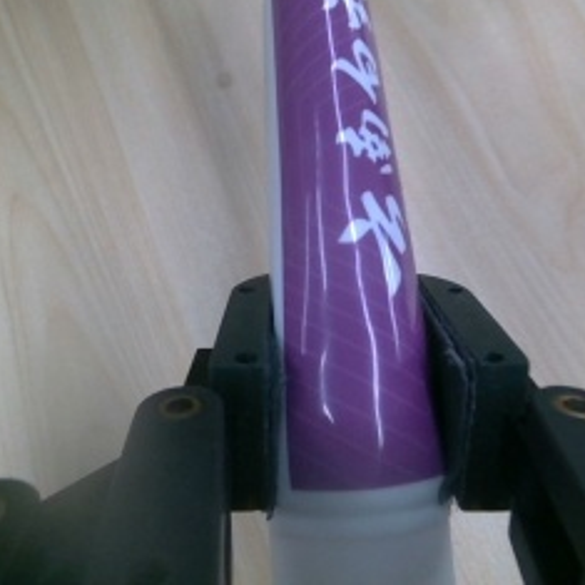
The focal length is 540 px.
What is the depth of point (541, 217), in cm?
18.9
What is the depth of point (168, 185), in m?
0.185
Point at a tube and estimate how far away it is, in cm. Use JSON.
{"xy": [359, 526], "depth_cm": 7.6}
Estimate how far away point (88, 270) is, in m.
0.175
